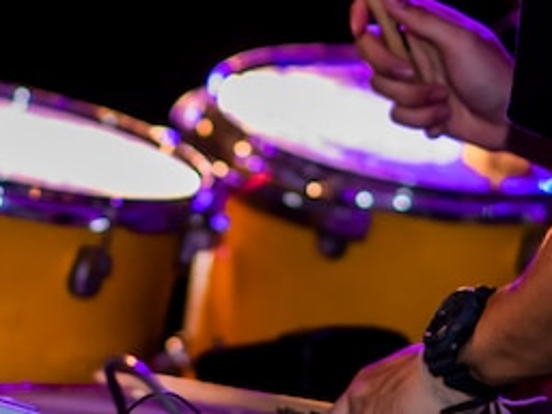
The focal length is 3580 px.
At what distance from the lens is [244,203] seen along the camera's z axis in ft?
21.1

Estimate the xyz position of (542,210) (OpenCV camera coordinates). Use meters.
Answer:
(0.46, 0.01, 6.18)

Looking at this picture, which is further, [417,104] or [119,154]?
[119,154]

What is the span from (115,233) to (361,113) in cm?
110

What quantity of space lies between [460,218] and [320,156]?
28 cm

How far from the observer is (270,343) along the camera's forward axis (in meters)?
5.50

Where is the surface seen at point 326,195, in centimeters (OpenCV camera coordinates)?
(9, -2, 613)

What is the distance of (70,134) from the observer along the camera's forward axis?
267 inches

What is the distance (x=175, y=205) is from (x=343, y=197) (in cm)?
29

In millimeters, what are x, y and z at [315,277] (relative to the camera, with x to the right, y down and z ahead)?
(70, 122, 6242)

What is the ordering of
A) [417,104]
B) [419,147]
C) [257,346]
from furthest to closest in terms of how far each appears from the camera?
[419,147] → [257,346] → [417,104]

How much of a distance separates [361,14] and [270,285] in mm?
1863

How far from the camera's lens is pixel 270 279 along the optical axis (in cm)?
634

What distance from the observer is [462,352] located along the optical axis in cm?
336

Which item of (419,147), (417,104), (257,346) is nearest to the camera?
(417,104)

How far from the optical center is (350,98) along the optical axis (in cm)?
701

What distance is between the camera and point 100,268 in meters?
5.88

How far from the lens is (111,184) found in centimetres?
628

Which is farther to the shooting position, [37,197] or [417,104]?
[37,197]

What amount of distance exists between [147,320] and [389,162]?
1.82 feet

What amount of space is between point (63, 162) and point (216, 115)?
33cm

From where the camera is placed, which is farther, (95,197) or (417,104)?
(95,197)

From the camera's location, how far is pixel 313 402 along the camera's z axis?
14.6 feet
